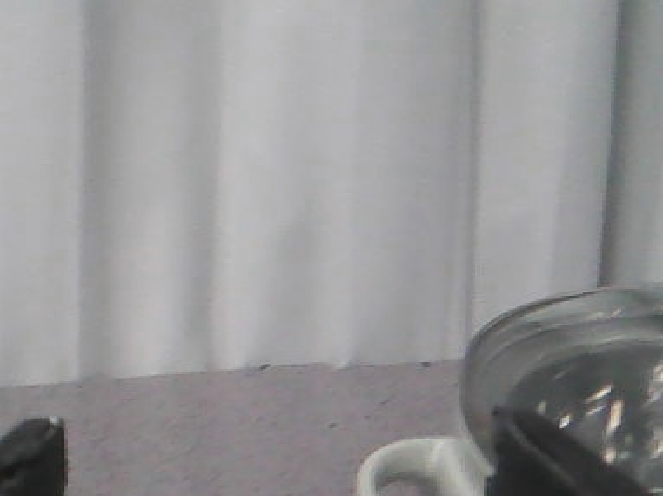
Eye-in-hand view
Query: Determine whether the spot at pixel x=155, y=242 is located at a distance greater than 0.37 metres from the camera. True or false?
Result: True
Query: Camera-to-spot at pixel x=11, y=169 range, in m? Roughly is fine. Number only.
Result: 0.57
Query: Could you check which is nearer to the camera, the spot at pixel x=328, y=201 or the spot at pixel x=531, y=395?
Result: spot at pixel x=531, y=395
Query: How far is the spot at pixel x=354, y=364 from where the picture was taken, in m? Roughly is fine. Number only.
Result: 0.67
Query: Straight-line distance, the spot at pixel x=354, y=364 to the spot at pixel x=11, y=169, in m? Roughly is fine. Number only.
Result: 0.29
